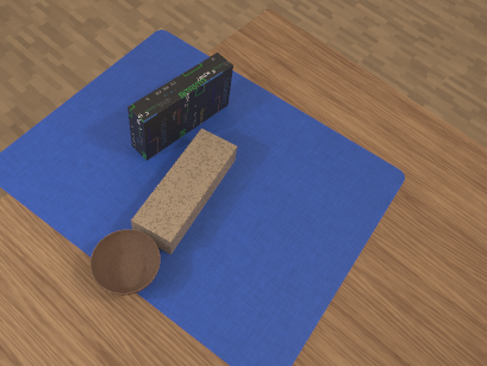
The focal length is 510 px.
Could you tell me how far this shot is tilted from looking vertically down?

Approximately 32°.

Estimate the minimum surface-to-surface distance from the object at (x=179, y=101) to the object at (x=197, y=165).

Approximately 3 cm.

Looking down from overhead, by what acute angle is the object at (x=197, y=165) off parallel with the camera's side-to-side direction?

Approximately 62°.

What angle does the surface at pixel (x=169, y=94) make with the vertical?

Approximately 90°.

